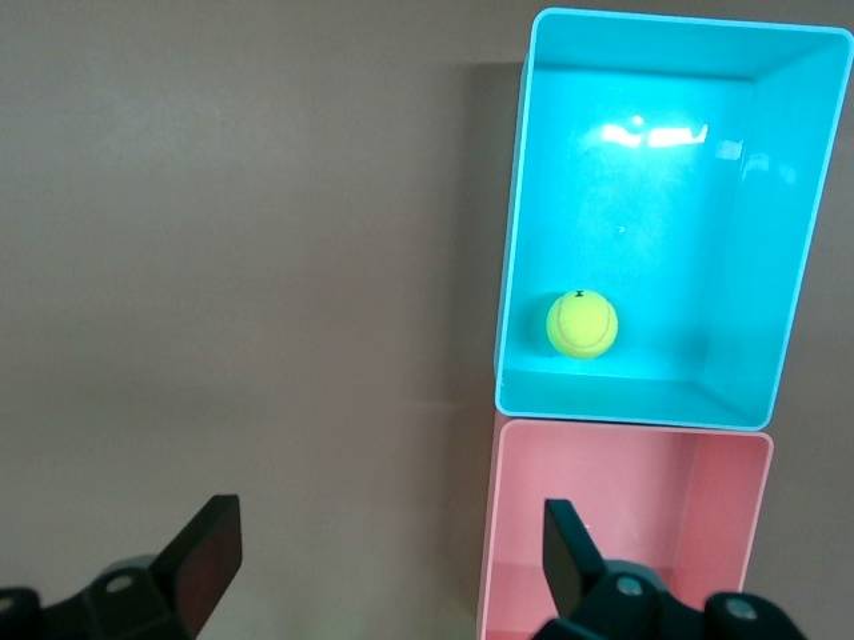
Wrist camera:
Question: Find which of the pink bin at (514,535) and the blue bin at (786,227) lies farther from the camera.
Answer: The pink bin.

Question: How wide does the tennis ball at (582,326) measure?
Answer: 6.5 centimeters.

Question: What's the range from the camera to the tennis ball at (582,326)?
Answer: 46.7 centimeters.

